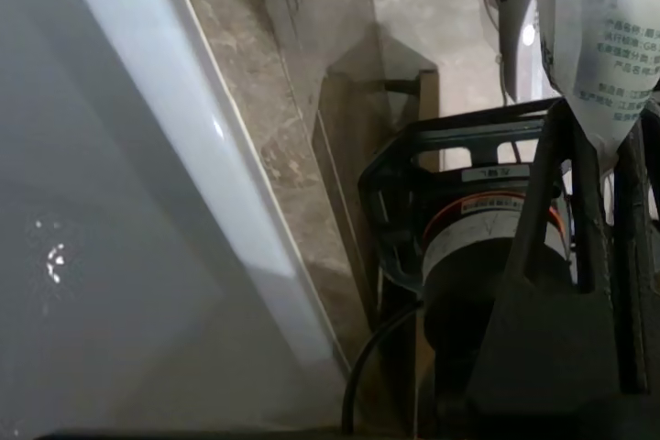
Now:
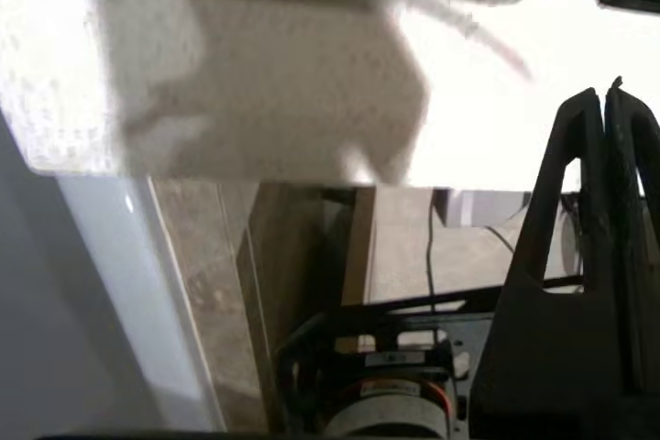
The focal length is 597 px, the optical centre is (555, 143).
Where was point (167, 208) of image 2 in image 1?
[226, 67]
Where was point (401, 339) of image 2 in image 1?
[500, 151]
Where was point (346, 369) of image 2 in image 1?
[441, 186]
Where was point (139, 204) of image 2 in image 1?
[195, 60]
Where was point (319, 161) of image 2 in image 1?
out of view
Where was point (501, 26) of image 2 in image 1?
out of view
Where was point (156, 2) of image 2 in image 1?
out of view
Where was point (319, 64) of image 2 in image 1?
out of view
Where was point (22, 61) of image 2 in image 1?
out of view
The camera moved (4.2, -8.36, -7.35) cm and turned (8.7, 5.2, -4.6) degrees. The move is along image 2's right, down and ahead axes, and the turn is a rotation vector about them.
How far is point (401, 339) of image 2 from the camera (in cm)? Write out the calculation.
Match in image 1: (500, 151)
Lens distortion: small
Without the rotation = (500, 151) rotated by (-8.7, -5.2, 4.6) degrees = (439, 236)
Disparity in y = 236 − 339 = -103 px
Pixels from centre = 236 − 143 = 93 px
Depth = (focal length × move down − pixels from centre × move ahead) / disparity = (597 × (-8.36) − 93 × (-7.35)) / (-103) = (-4990.92 − (-683.55)) / (-103) = -4307.37 / (-103) = 41.8 cm
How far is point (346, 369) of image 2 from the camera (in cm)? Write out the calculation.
Match in image 1: (441, 186)
Lens distortion: small
Without the rotation = (441, 186) rotated by (-8.7, -5.2, 4.6) degrees = (373, 269)
Disparity in y = 269 − 369 = -100 px
Pixels from centre = 269 − 143 = 126 px
Depth = (focal length × move down − pixels from centre × move ahead) / disparity = (597 × (-8.36) − 126 × (-7.35)) / (-100) = (-4990.92 − (-926.1)) / (-100) = -4064.82 / (-100) = 40.6 cm
